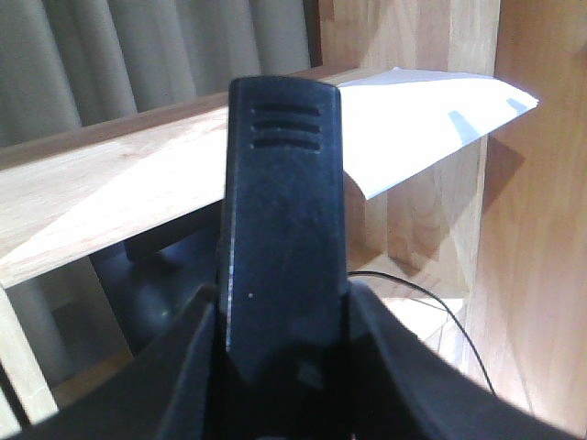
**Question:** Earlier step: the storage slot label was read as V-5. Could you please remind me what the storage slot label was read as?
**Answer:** V-5

**Question:** Can you tell how far the spot at (285, 183) is from the camera?
**Answer:** ~11.1cm

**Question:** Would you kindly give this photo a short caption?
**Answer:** Wrist-camera view of a wooden desk

**Question:** Is the gap between the camera and the point at (32, 193) smaller than 18cm? Answer yes or no.
**Answer:** No

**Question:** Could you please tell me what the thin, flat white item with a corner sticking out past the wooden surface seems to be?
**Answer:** It looks like a sheet of paper.

**Question:** Could you figure out which of the point at (488, 339) and the point at (413, 38) is farther away?
**Answer:** The point at (488, 339)

**Question:** Say the depth of the point at (348, 67).
**Answer:** ~73.8cm

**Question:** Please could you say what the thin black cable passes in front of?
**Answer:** Wooden panels

